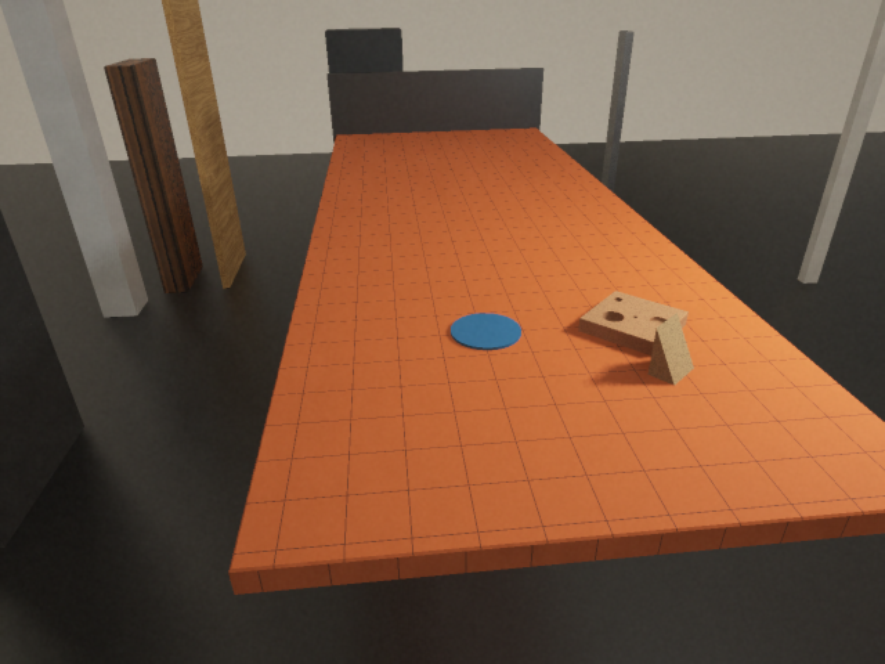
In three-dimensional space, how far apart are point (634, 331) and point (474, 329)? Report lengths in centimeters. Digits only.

19.9

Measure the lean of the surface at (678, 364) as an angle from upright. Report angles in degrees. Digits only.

28

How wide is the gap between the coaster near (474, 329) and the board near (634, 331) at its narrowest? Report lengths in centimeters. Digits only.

7.5

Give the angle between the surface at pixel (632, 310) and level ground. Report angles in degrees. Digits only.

0

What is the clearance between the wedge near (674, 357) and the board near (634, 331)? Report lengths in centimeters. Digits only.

1.3

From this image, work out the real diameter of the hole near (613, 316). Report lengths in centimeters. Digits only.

2.9

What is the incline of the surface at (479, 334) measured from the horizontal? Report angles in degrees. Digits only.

0

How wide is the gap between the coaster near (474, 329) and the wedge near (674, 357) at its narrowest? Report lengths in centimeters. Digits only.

16.3

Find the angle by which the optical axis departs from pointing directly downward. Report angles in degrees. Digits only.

60

